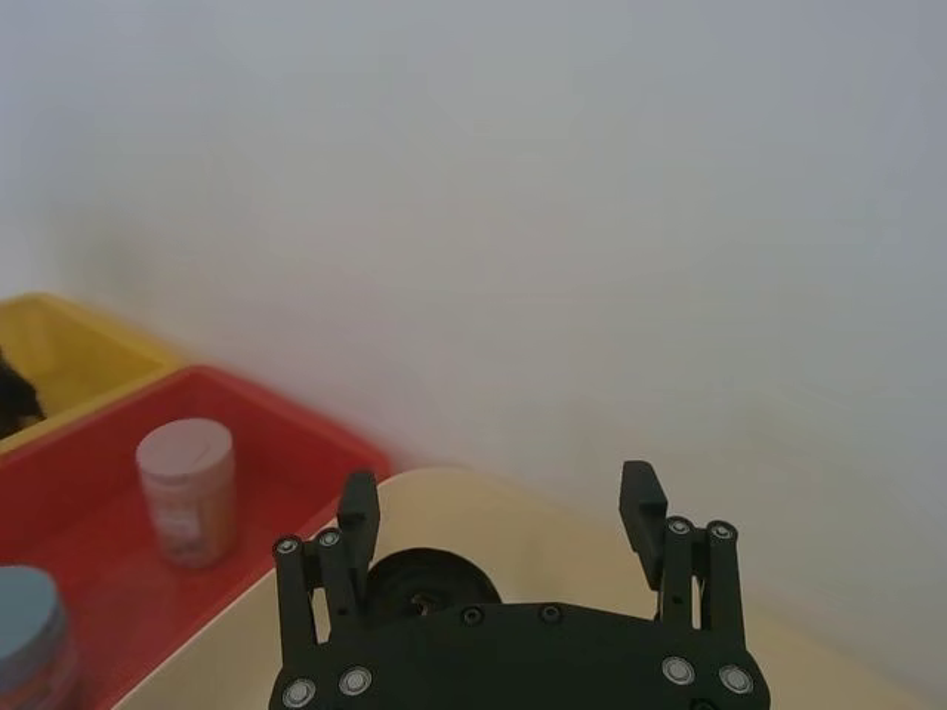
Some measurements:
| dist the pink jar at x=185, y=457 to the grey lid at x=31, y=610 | 9.9 cm |
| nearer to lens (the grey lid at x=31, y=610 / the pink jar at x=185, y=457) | The grey lid |
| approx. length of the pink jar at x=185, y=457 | 8.7 cm |
